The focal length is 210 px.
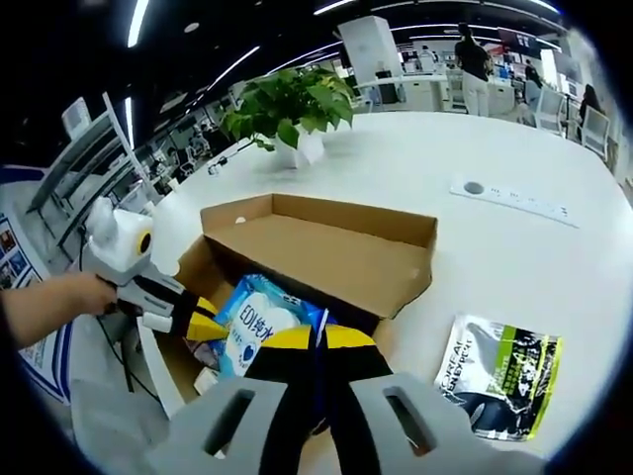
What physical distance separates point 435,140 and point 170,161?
597.9cm

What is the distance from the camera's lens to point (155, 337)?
0.167 meters

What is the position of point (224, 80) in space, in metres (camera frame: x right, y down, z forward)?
(-2.858, -4.689, 4.616)

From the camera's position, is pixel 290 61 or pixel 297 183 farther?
pixel 290 61

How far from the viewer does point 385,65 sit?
359.5 centimetres

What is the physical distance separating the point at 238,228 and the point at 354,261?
0.199 meters

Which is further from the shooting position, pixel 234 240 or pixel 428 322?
pixel 234 240

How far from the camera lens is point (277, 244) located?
252mm

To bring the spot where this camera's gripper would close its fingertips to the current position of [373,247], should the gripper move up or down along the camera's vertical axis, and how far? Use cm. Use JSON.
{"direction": "up", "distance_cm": 3.9}

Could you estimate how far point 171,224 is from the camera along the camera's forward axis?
0.687 m

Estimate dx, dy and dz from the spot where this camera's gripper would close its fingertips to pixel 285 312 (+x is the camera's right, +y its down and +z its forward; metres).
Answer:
(-0.038, 0.008, 0.032)

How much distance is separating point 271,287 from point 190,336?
0.350 feet

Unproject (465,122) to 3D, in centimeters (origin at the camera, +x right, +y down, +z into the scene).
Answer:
(52.0, -39.4, 51.8)

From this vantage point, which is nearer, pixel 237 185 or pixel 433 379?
pixel 433 379

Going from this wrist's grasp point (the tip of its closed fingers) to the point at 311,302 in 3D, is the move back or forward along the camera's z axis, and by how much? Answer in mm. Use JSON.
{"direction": "forward", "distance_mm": 47}

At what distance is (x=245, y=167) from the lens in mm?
804

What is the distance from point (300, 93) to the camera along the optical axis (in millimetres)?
423

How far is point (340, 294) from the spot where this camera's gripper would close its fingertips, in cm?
2.7

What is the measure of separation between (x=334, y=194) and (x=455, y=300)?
30.3 cm

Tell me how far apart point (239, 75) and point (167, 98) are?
230.3 cm

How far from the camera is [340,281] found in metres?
0.172

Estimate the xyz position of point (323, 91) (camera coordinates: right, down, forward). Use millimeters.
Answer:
(15, -335, 408)

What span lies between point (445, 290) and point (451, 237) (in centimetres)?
8.4

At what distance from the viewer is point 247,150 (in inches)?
41.82

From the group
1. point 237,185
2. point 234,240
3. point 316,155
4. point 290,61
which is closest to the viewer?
point 234,240

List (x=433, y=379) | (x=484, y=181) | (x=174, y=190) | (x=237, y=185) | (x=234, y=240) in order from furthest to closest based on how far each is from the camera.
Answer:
(x=174, y=190) > (x=237, y=185) > (x=484, y=181) > (x=234, y=240) > (x=433, y=379)

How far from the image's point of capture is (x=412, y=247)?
237 mm
